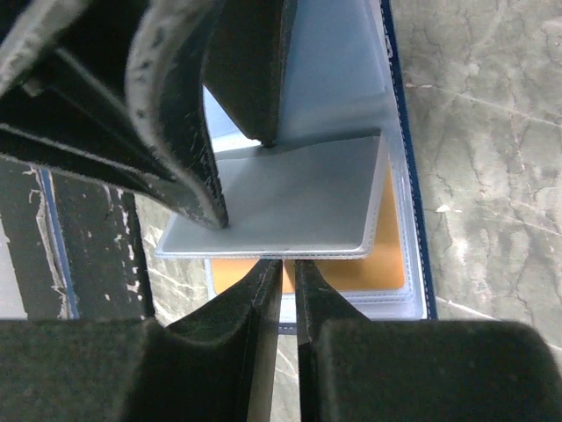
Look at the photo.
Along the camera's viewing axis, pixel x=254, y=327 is 76 mm out.
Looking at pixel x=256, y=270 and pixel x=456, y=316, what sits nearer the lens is pixel x=256, y=270.
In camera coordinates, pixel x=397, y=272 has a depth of 140 mm.
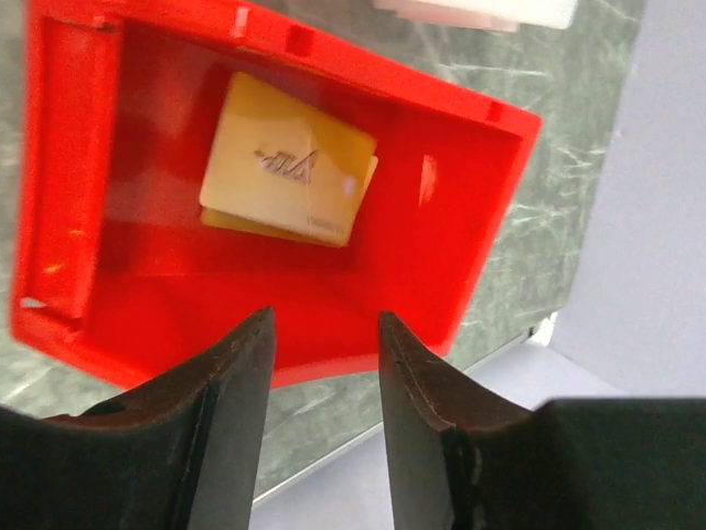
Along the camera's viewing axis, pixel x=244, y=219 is 223 mm out.
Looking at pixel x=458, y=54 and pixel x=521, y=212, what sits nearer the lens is pixel x=458, y=54.
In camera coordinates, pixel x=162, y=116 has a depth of 185 mm.
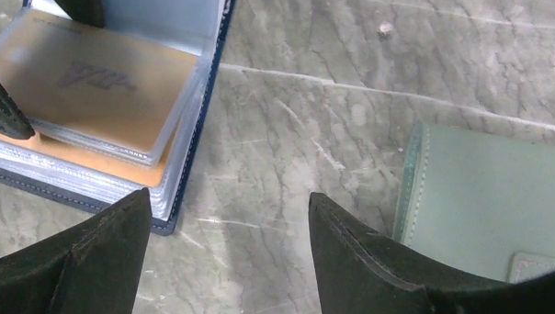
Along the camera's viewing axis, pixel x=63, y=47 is 171 mm out.
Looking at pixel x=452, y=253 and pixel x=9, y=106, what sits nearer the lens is pixel x=9, y=106.
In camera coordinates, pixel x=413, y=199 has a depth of 166 mm.
